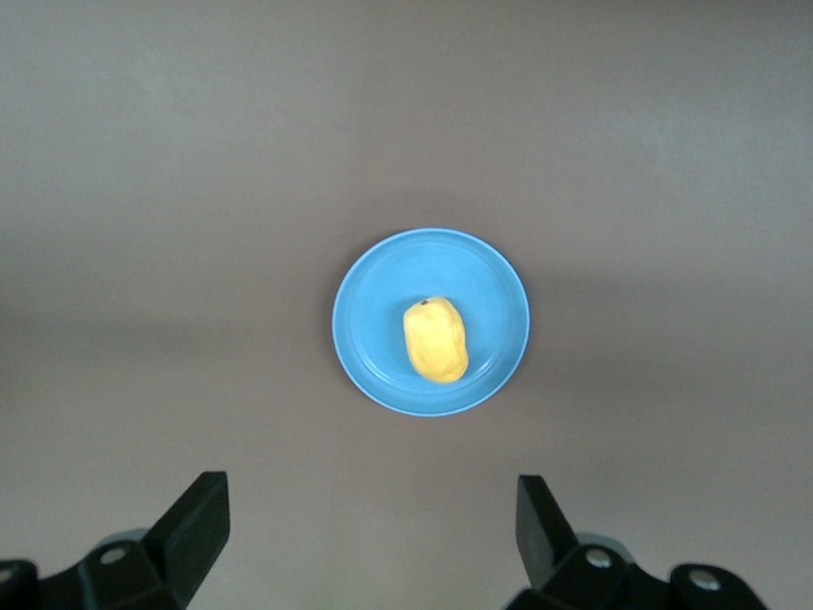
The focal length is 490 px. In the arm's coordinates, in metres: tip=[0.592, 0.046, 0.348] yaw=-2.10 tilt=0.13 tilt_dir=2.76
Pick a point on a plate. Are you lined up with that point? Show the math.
Plate: pixel (419, 263)
Where the gripper would land: (388, 284)
Gap right in the picture ≈ 0.032 m
Gap up in the picture ≈ 0.021 m
Picture right, in the arm's axes = (cos(yaw), sin(yaw)) = (cos(-2.10), sin(-2.10)) = (-0.505, -0.863)
Picture up, in the arm's axes = (-sin(yaw), cos(yaw)) = (0.863, -0.505)
Move = gap right × picture right + gap up × picture up = 0.032 × (-0.505, -0.863) + 0.021 × (0.863, -0.505) = (0.002, -0.038) m
New position = tip + move = (0.592, 0.046) + (0.002, -0.038) = (0.594, 0.008) m
Length of the move = √(0.002² + (-0.038)²) = 0.038 m
Lined up (within 0.02 m)? 0.038 ≥ 0.02, so no
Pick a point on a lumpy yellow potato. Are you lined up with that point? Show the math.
Lumpy yellow potato: pixel (433, 323)
Where the gripper would land: (388, 284)
Gap right in the picture ≈ 0.042 m
Gap up in the picture ≈ -0.031 m
Picture right, in the arm's axes = (cos(yaw), sin(yaw)) = (cos(-2.10), sin(-2.10)) = (-0.505, -0.863)
Picture up, in the arm's axes = (-sin(yaw), cos(yaw)) = (0.863, -0.505)
Move = gap right × picture right + gap up × picture up = 0.042 × (-0.505, -0.863) + (-0.031) × (0.863, -0.505) = (-0.048, -0.021) m
New position = tip + move = (0.592, 0.046) + (-0.048, -0.021) = (0.544, 0.025) m
Length of the move = √((-0.048)² + (-0.021)²) = 0.052 m
Lined up (within 0.02 m)? 0.052 ≥ 0.02, so no
